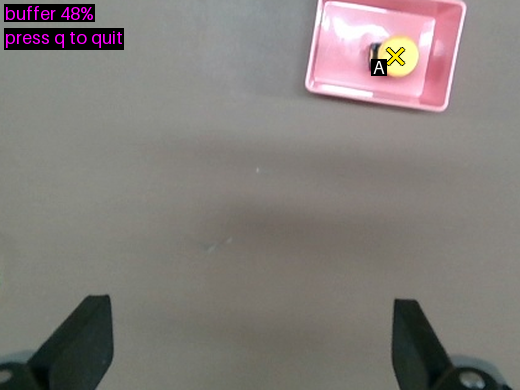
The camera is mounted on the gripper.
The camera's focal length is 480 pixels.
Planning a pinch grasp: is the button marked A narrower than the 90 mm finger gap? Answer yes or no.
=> Yes
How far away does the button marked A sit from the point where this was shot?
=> Around 452 mm
